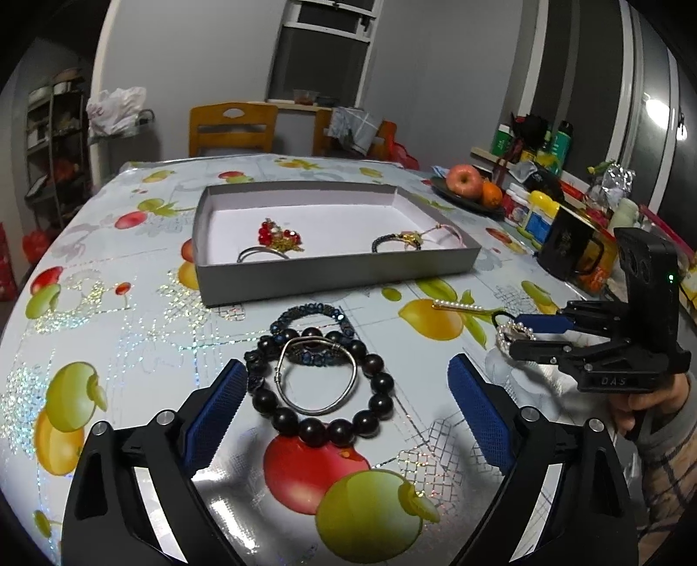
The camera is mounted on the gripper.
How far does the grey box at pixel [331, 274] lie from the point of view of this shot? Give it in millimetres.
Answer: 215 millimetres
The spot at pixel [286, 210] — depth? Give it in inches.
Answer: 13.5 inches
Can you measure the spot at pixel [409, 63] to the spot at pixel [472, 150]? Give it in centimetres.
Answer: 71.8 centimetres
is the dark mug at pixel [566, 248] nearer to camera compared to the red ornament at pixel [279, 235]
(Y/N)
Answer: N
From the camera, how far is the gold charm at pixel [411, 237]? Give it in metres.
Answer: 0.325 metres
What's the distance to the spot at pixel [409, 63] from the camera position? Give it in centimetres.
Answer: 113.5 centimetres
